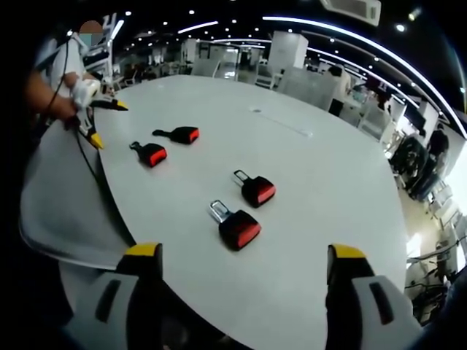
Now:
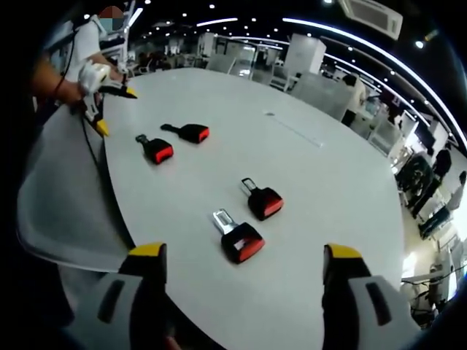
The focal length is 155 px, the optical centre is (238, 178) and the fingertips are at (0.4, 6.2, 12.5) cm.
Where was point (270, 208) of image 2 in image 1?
[263, 195]
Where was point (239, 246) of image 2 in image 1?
[237, 233]
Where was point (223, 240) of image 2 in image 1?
[220, 228]
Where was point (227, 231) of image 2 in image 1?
[223, 219]
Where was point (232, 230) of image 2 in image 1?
[228, 218]
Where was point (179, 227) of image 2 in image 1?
[176, 221]
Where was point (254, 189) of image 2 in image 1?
[246, 180]
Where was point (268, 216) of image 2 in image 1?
[262, 202]
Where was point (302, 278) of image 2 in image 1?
[303, 261]
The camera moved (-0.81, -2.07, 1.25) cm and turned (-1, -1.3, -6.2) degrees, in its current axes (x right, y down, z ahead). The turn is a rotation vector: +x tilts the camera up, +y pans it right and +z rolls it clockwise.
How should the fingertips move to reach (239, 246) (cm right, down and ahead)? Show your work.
Match in image 1: (237, 233)
Lens distortion: too large to triangulate
Depth by eye: about 19.2 cm
Right of the camera: about 0.1 cm
Down from the camera: about 9.1 cm
Offset = (right, down, depth) - fingertips = (0.1, 9.1, 19.2) - (0.4, 6.2, 12.5) = (-0.3, 2.9, 6.7) cm
Is that point where the fingertips would close? no
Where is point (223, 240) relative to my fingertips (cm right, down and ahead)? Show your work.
Match in image 1: (220, 228)
Lens distortion: too large to triangulate
Depth by eye: about 20.3 cm
Right of the camera: about -2.1 cm
Down from the camera: about 8.6 cm
Offset = (right, down, depth) - fingertips = (-2.1, 8.6, 20.3) - (0.4, 6.2, 12.5) = (-2.5, 2.4, 7.8) cm
Is that point where the fingertips would close? no
